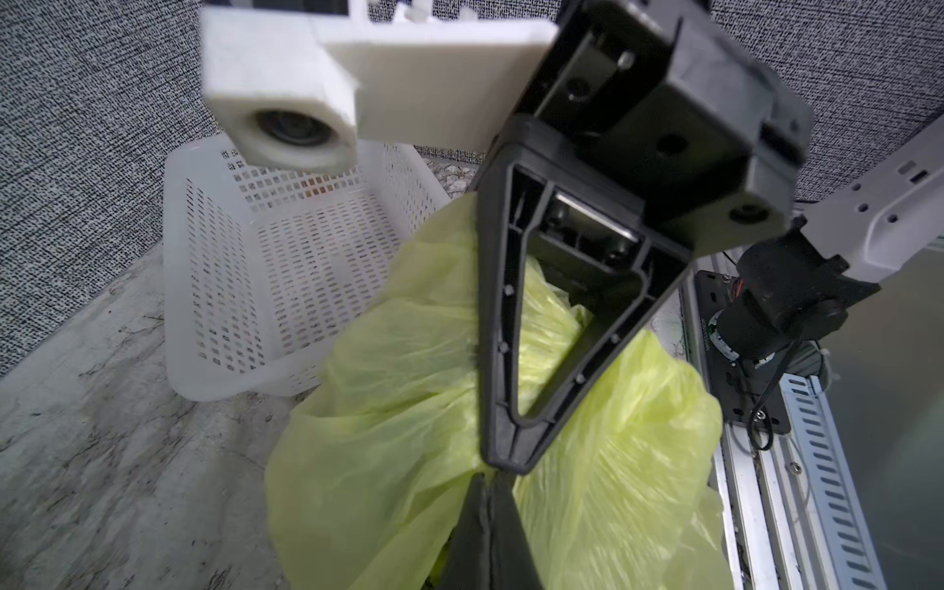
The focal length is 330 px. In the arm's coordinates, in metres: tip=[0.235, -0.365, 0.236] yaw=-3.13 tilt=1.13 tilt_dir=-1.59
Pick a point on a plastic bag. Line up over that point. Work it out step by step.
Plastic bag: at (375, 461)
Going straight down, the gripper lands at: (468, 544)
Offset right in the picture ≈ -0.030 m
Offset up in the picture ≈ 0.004 m
Picture right, in the arm's axes = (cos(yaw), sin(yaw)) = (cos(-3.13), sin(-3.13)) = (-1.000, -0.012)
Picture up, in the arm's axes = (-sin(yaw), cos(yaw)) = (0.012, -1.000)
Move = offset right * picture right + offset up * picture up = -0.030 * (-1.000, -0.012) + 0.004 * (0.012, -1.000) = (0.030, -0.004) m
New position = tip + move = (0.235, -0.365) + (0.030, -0.004) = (0.265, -0.369) m
Length of the move = sqrt(0.030^2 + (-0.004)^2) = 0.030 m
Lined up before the move (within 0.02 m)? 0.030 >= 0.02, so no
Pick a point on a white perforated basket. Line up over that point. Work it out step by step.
White perforated basket: at (280, 244)
Going straight down, the gripper lands at: (468, 544)
Offset right in the picture ≈ -0.254 m
Offset up in the picture ≈ 0.306 m
Picture right, in the arm's axes = (cos(yaw), sin(yaw)) = (cos(-3.13), sin(-3.13)) = (-1.000, -0.012)
Picture up, in the arm's axes = (-sin(yaw), cos(yaw)) = (0.012, -1.000)
Move = offset right * picture right + offset up * picture up = -0.254 * (-1.000, -0.012) + 0.306 * (0.012, -1.000) = (0.258, -0.303) m
New position = tip + move = (0.235, -0.365) + (0.258, -0.303) = (0.493, -0.668) m
Length of the move = sqrt(0.258^2 + (-0.303)^2) = 0.398 m
Lined up before the move (within 0.02 m)? 0.398 >= 0.02, so no
